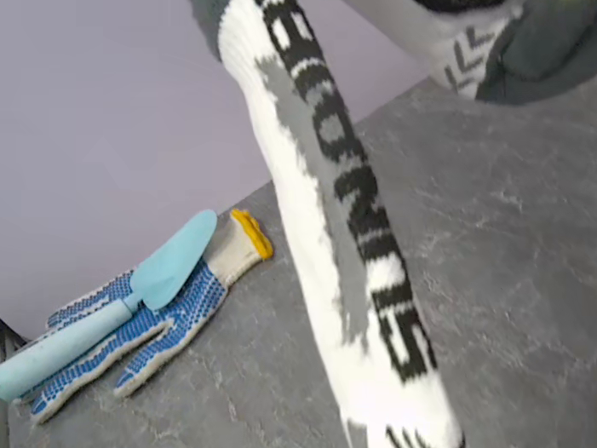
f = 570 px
[request] Depth of the spot at column 479, row 226 from the viewer, in millimetres?
[reply] approx. 392 millimeters
[request] How far is the spot at column 43, row 269 from where the picture was taken, in millimetres?
[reply] approx. 591 millimeters
[request] how far away is the spot at column 48, row 23 from the camera in this shot
(Unit: millimetres)
[reply] approx. 520 millimeters
[request] What depth would a depth sensor at the camera report for the spot at column 94, row 223, in millimetres?
[reply] approx. 588 millimeters
[request] How far into the scene is the spot at column 584, row 220, counting from the camera, in millimetres?
[reply] approx. 353 millimeters
